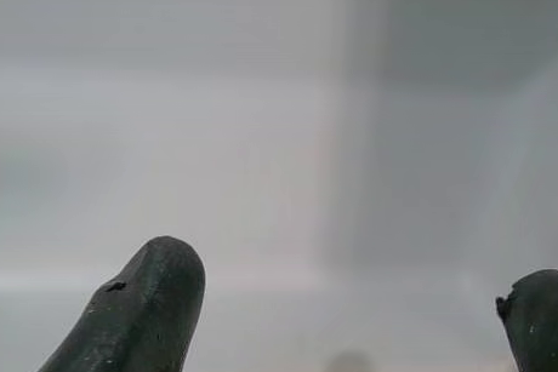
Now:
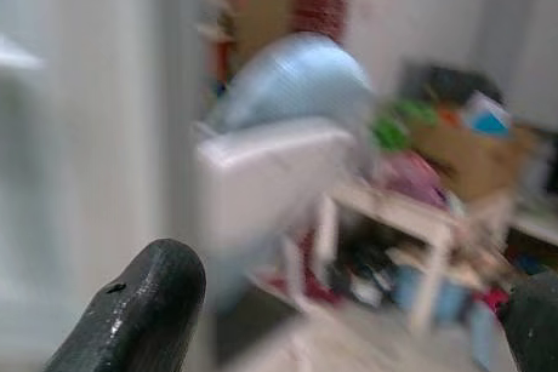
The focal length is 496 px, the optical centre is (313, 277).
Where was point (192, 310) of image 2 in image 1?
on the gripper
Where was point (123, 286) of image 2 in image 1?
on the gripper
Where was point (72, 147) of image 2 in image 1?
out of view
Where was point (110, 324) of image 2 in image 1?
on the gripper
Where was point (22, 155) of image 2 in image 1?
out of view
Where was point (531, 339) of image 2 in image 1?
on the gripper
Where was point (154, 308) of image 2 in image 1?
on the gripper
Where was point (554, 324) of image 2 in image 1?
on the gripper
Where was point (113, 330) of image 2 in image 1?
on the gripper
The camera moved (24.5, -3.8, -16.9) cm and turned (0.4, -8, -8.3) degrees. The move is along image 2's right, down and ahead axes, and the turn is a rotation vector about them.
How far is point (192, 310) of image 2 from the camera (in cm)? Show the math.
Match in image 1: it moves with the camera, so can't triangulate
Estimated depth ≈ 9.4 cm
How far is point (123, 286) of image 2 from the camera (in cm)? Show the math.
Match in image 1: it moves with the camera, so can't triangulate
Estimated depth ≈ 8.1 cm
